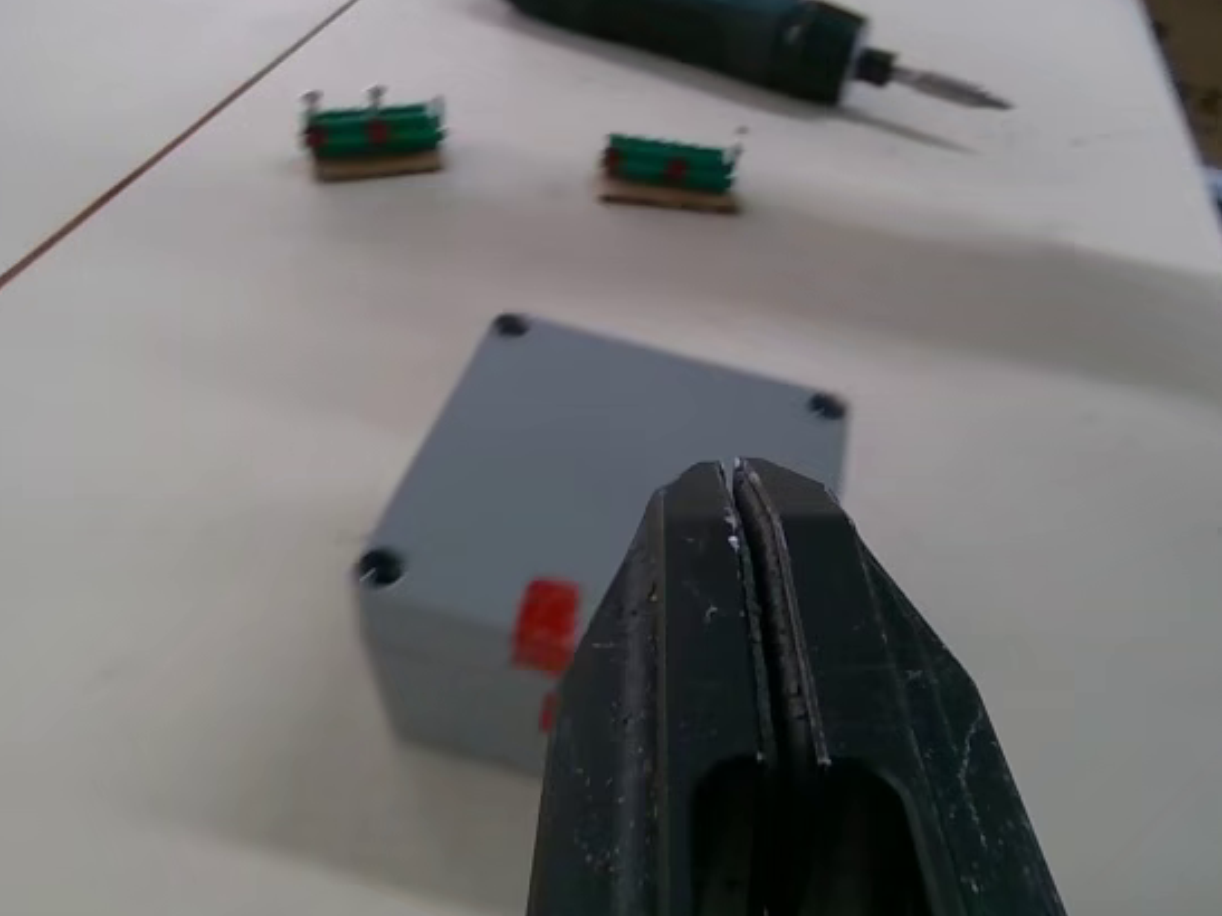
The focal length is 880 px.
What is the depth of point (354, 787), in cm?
16.6
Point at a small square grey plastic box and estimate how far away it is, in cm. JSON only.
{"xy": [483, 570], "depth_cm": 13.9}
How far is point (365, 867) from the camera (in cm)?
15.7
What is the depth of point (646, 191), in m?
0.312
